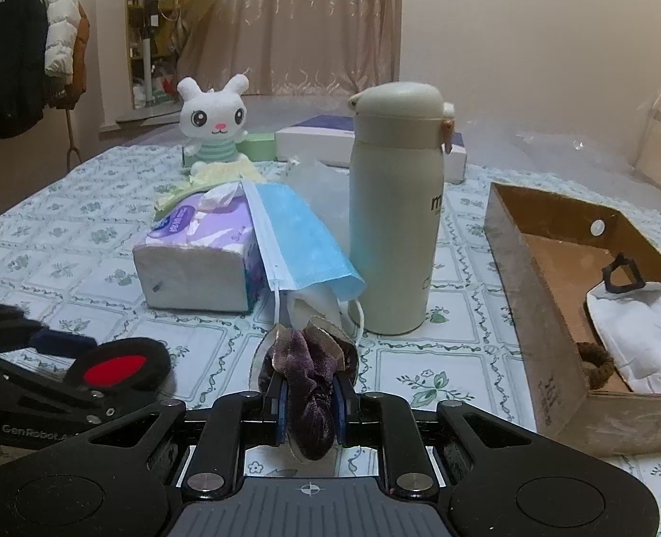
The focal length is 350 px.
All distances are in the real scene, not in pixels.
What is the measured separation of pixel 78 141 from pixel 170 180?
4.322ft

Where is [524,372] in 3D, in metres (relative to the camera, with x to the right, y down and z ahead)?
(0.149, 0.076, 0.235)

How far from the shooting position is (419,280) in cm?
25.5

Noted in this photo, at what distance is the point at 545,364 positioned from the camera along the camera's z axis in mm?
202

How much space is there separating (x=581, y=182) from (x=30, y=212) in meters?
1.19

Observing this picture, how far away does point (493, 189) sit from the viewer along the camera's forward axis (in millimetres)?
395

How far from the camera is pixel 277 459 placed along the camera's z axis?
0.17 metres

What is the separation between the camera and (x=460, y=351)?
25.6 centimetres

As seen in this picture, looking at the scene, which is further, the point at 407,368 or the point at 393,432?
the point at 407,368

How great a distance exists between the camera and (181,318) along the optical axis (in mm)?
277

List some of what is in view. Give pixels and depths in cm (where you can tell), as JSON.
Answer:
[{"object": "brown hair tie", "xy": [594, 365]}, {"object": "cardboard box", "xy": [544, 345], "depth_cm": 21.0}, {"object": "tall pale thermos", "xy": [394, 212], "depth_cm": 22.8}, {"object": "purple velvet scrunchie", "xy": [311, 393], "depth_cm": 11.9}, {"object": "white pouch", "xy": [635, 336]}]

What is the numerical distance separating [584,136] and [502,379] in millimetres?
1550

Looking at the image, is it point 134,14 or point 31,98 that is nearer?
point 31,98

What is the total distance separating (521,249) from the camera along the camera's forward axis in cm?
28.2

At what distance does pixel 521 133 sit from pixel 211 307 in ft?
4.45

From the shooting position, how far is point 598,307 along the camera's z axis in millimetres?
282

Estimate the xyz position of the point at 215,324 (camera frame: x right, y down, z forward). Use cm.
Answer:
(-9.2, 4.4, 27.4)

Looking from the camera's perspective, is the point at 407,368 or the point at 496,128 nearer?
the point at 407,368
